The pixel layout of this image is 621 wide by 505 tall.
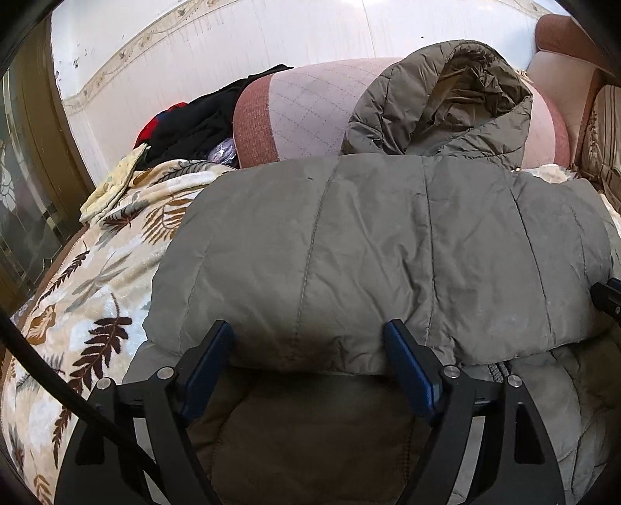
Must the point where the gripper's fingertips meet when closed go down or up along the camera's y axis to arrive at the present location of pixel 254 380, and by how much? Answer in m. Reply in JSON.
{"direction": "down", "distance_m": 0.032}

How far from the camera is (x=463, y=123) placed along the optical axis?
27.8cm

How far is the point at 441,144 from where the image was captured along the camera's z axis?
272mm

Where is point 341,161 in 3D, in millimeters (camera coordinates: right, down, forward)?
(25, -76, 174)

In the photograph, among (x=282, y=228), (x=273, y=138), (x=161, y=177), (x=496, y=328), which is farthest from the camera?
(x=161, y=177)

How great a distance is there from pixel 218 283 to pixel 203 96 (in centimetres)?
68.1

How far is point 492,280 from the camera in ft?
0.314

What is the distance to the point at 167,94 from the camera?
55.7 centimetres

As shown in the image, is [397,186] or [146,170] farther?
[146,170]

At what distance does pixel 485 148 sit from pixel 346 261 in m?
0.279

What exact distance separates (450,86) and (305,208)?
0.318 m

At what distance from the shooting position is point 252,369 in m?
0.122

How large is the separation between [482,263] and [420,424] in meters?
0.087

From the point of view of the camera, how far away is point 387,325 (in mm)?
101

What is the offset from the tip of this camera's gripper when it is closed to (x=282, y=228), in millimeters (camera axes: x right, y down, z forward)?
(-16, -53, 11)

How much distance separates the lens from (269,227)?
0.475 feet

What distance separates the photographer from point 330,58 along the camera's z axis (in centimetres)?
48.4

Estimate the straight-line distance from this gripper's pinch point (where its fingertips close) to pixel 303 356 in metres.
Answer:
0.026

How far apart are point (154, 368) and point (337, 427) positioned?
0.392ft

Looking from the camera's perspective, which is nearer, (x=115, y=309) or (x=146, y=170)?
(x=115, y=309)

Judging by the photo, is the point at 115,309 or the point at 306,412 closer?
the point at 306,412

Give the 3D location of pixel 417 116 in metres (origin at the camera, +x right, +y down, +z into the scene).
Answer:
(0.129, -0.170, 0.226)

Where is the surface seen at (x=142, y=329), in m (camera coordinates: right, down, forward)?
(-0.165, 0.069, 0.187)

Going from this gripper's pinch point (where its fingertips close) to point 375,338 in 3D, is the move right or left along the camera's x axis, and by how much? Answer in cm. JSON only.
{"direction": "right", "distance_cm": 3.1}

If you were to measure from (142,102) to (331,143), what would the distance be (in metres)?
0.764

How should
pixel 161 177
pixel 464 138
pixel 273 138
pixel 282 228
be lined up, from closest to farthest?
1. pixel 282 228
2. pixel 464 138
3. pixel 273 138
4. pixel 161 177

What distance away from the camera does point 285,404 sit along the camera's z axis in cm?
10.4
